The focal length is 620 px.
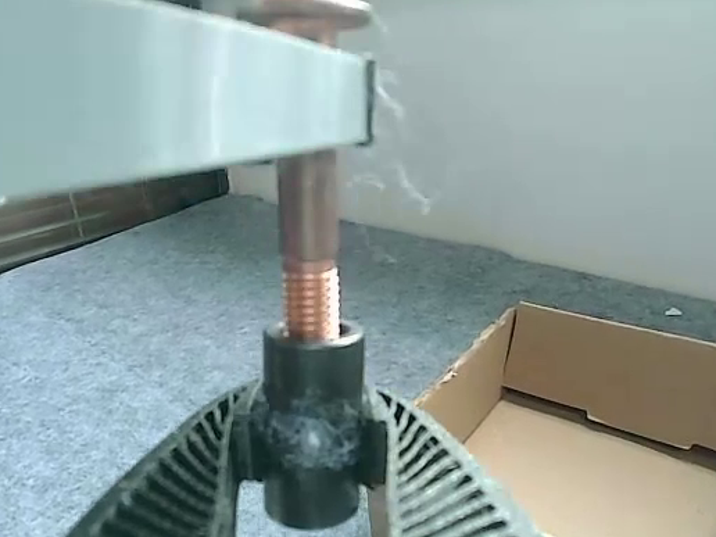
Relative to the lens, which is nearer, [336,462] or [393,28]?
[336,462]

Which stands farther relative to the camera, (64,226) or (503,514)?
(64,226)

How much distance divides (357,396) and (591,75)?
41.3 cm

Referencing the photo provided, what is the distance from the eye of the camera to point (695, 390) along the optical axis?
0.300 metres

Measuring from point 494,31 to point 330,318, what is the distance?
44.2 centimetres

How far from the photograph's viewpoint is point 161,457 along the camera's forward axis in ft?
0.316

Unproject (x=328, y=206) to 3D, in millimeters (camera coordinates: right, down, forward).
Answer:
(-5, -11, 106)

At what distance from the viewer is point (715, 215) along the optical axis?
0.429 meters

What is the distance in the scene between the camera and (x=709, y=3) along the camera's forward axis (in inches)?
15.36

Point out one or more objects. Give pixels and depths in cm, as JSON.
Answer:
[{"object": "sleeve", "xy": [312, 361], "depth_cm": 10.4}]

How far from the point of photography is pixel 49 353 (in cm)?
46.4

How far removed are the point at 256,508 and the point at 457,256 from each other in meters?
0.314

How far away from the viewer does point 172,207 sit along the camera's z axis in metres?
0.760

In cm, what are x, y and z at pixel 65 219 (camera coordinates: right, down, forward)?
(-31.1, -5.2, 66.8)

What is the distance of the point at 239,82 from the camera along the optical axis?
6.9 cm

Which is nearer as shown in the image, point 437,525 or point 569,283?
point 437,525

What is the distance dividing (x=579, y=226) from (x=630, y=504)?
0.263m

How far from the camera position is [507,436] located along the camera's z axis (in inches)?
12.91
